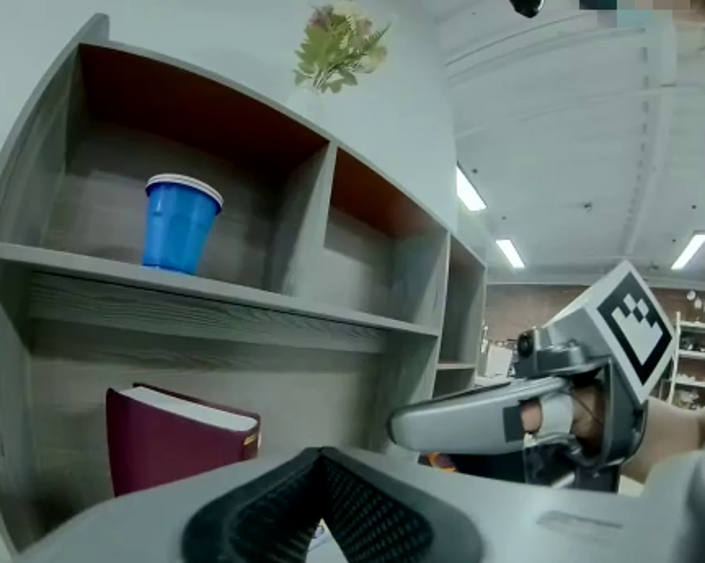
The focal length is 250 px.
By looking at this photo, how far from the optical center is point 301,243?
30.4 cm

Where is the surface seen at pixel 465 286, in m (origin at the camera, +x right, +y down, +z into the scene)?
(0.335, 0.007, 0.718)

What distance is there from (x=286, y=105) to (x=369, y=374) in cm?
53.2

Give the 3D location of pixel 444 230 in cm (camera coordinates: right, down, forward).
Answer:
(19.2, -10.8, 51.9)

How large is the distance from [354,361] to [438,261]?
0.885 ft

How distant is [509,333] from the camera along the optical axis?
4.275 m

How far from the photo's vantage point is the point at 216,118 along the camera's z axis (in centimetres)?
25.8

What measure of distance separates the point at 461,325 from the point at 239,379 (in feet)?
2.016

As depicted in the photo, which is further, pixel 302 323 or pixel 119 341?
pixel 302 323

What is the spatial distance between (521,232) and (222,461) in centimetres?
439.0

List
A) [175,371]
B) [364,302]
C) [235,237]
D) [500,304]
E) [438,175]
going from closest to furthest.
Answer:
[175,371]
[235,237]
[364,302]
[438,175]
[500,304]

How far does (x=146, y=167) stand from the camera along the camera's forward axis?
0.840 feet

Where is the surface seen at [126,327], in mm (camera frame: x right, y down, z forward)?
(-271, 43, 220)

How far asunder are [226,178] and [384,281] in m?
0.384

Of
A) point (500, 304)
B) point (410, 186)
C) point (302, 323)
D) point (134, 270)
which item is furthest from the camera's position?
point (500, 304)

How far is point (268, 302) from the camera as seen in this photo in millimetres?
230

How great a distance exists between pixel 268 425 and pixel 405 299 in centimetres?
38.4

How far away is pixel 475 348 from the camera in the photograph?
0.648 meters

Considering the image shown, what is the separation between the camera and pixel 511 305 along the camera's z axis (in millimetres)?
4374

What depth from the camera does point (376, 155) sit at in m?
0.592

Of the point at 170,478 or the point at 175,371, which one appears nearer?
the point at 170,478

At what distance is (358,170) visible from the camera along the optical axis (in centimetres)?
36.3

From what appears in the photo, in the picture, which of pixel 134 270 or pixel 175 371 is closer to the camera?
pixel 134 270
